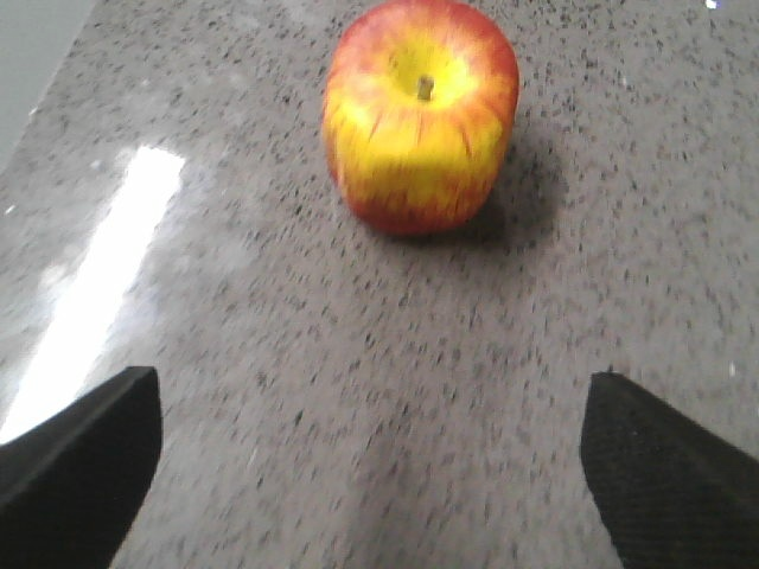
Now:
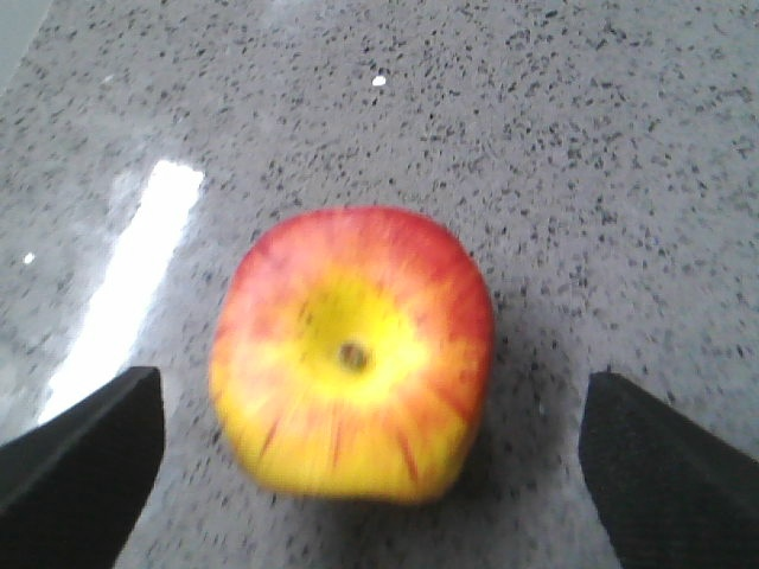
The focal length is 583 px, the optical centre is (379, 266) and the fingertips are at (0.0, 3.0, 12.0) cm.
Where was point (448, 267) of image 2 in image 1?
[489, 31]
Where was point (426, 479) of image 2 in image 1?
[475, 158]
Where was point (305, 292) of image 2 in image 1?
[393, 44]
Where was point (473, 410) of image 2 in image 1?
[506, 118]
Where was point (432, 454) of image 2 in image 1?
[480, 141]
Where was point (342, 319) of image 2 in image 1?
[416, 67]
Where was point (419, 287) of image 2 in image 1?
[470, 42]
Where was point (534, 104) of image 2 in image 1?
out of view
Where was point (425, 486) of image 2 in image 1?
[474, 164]
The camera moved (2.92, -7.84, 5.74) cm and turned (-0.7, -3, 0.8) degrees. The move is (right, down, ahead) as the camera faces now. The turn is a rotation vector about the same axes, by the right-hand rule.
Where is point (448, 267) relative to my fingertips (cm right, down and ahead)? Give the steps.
Match in image 1: (489, 31)
Lens distortion: small
Without the rotation = (489, 31) rotated by (0.7, 3, -0.8) degrees = (518, 18)
Parallax in y = 18 - 267 = -249 px
Pixels from centre = 18 - 266 = -248 px
Depth = (focal length * move down - pixels from centre * move ahead) / parallax = (583 * (-7.84) - (-248) * 5.74) / (-249) = (-4570.72 - (-1423.52)) / (-249) = -3147.2 / (-249) = 12.6 cm
Right of the camera = (x - centre x) * depth / focal length = (448 - 379) * 12.6 / 583 = 1.5 cm
Down from the camera = (y - centre y) * depth / focal length = (267 - 266) * 12.6 / 583 = 0.0 cm
From the fingertips = (right, down, depth) - fingertips = (1.5, 0.0, 12.6) - (0.0, 3.0, 12.0) = (1.5, -3.0, 0.6) cm
Between the fingers? no
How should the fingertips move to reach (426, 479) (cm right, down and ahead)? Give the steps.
Match in image 1: (475, 158)
Lens distortion: small
Without the rotation = (475, 158) rotated by (0.7, 3, -0.8) degrees = (505, 148)
Parallax in y = 148 - 479 = -331 px
Pixels from centre = 148 - 266 = -118 px
Depth = (focal length * move down - pixels from centre * move ahead) / parallax = (583 * (-7.84) - (-118) * 5.74) / (-331) = (-4570.72 - (-677.32)) / (-331) = -3893.4 / (-331) = 11.8 cm
Right of the camera = (x - centre x) * depth / focal length = (426 - 379) * 11.8 / 583 = 1.0 cm
Down from the camera = (y - centre y) * depth / focal length = (479 - 266) * 11.8 / 583 = 4.3 cm
From the fingertips = (right, down, depth) - fingertips = (1.0, 4.3, 11.8) - (0.0, 3.0, 12.0) = (1.0, 1.3, -0.2) cm
Between the fingers? maybe
